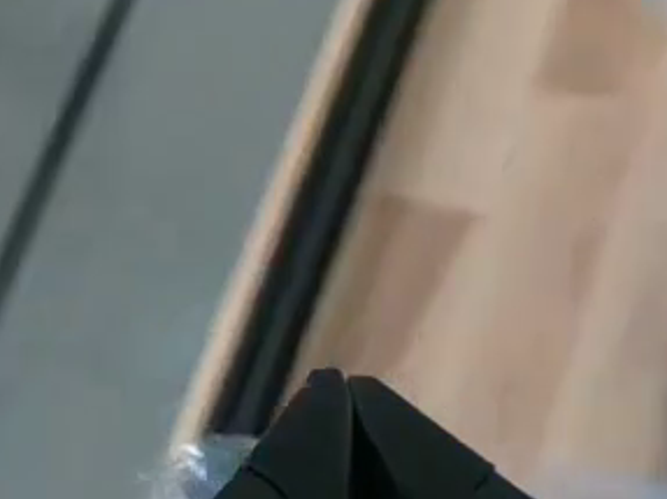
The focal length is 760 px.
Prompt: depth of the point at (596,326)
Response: ~11 inches

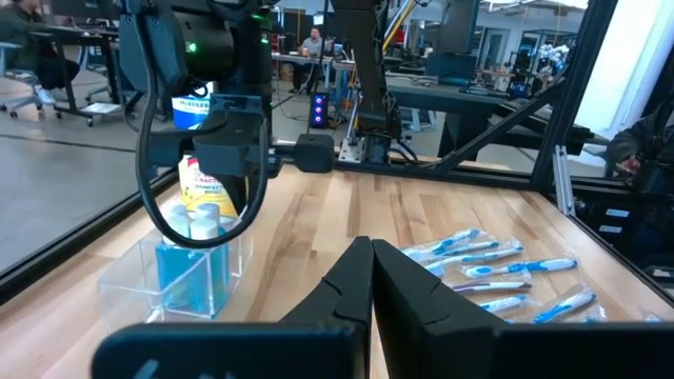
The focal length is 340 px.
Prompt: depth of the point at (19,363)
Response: ~11 inches

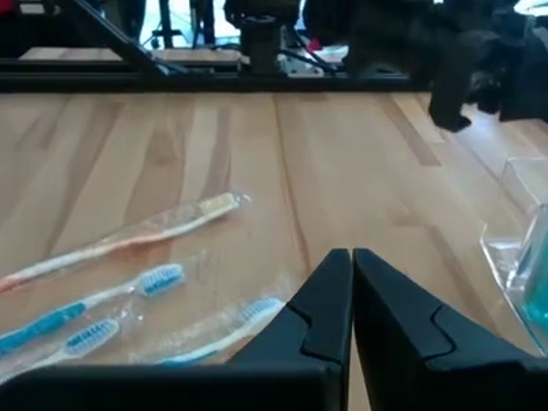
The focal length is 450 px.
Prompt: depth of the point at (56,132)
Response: ~20 inches

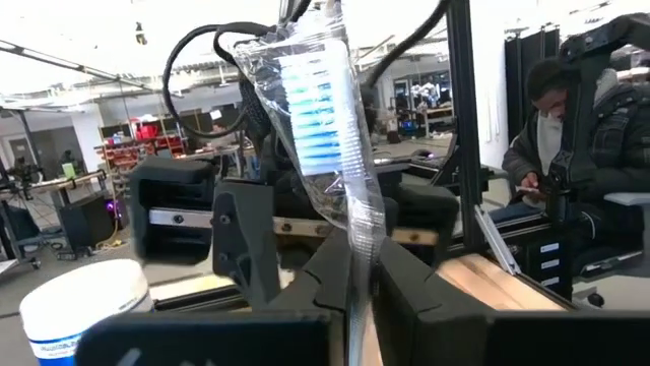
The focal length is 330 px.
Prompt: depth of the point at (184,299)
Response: ~26 inches

